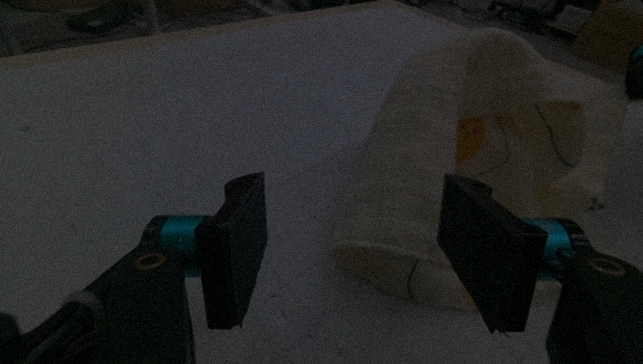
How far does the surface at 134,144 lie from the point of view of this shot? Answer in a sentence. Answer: The surface at 134,144 sits about 0.220m away.
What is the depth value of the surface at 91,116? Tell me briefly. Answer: About 0.236m.
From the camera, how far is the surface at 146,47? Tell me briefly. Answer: Looks like 0.325m.
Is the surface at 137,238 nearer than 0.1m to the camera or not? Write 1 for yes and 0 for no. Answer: 0
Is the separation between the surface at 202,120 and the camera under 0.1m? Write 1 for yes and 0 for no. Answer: 0
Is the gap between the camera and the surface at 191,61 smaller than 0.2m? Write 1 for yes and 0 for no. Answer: 0
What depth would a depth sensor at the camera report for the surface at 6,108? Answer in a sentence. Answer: The surface at 6,108 sits about 0.231m away.
